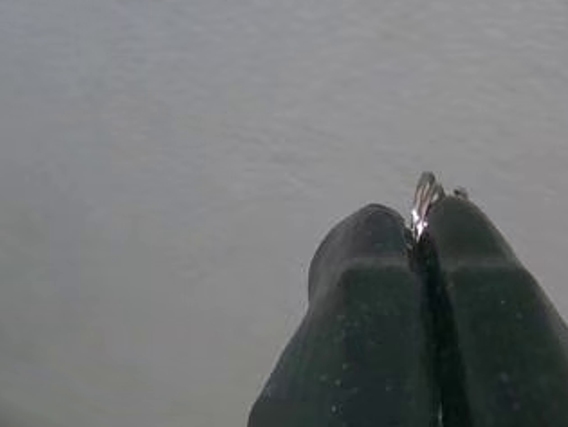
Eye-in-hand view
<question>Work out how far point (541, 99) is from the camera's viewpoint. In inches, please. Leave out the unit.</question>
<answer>10.9</answer>
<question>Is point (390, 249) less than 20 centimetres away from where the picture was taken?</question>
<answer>Yes</answer>
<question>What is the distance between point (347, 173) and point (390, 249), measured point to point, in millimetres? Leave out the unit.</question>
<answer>266</answer>
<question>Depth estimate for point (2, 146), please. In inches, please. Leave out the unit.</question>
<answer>18.9</answer>
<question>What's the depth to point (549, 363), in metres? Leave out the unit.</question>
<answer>0.064</answer>
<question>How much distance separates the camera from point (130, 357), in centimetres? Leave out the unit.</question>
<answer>54.4</answer>
